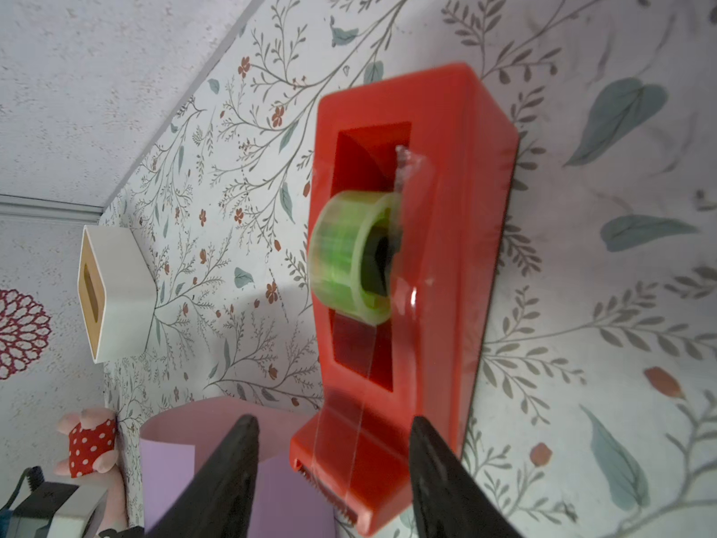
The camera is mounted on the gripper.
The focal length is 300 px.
Question: Tell me the distance from the viewpoint to the red plastic tape dispenser at 455,209. (Unit: centimetres) Just the number.
Answer: 9.7

Question: Tell me the distance from the viewpoint to the spot at 69,142. (Unit: centimetres) Just the number.
Answer: 43.8

Question: Tell me the distance from the viewpoint to the spot at 247,315. (Unit: centimetres) Just the number.
Answer: 26.5

Question: Tell me the distance from the viewpoint to the spot at 477,119. (Unit: centimetres) Just the number.
Answer: 9.3

Question: Tell me the distance from the viewpoint to the spot at 477,384. (Unit: centimetres) Just the number.
Answer: 14.8

Question: Tell me the distance from the viewpoint to the spot at 407,36. (Unit: centimetres) Just the number.
Answer: 16.7

Question: Does the spot at 408,62 or the spot at 324,122 sit farther from the camera?
Answer: spot at 408,62

Question: Please give distance of the spot at 477,384 from the red plastic tape dispenser at 455,209. (Unit: centimetres) Just the number.
Answer: 8.9

